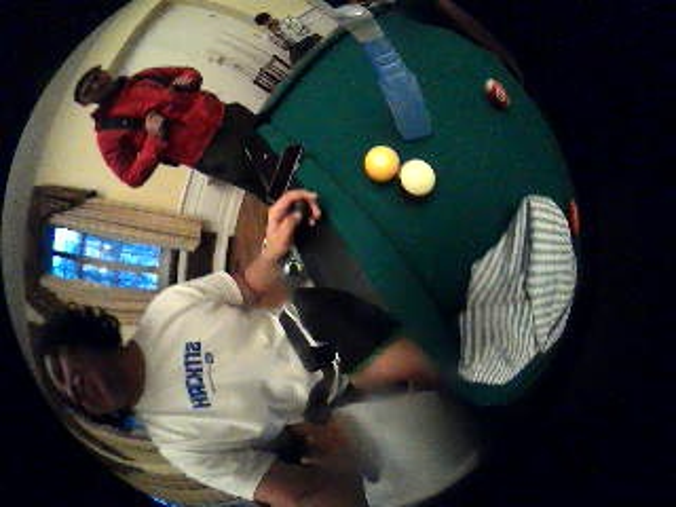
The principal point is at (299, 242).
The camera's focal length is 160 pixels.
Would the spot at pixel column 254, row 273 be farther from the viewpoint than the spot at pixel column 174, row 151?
no
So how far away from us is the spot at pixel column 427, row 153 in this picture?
19.4 centimeters
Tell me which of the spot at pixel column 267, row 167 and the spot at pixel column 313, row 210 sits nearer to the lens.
the spot at pixel column 313, row 210
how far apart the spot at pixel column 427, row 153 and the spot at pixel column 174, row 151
90.2 centimeters
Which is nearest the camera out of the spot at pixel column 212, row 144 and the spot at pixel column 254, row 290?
the spot at pixel column 254, row 290
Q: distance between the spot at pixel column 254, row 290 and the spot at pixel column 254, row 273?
6.8 centimeters
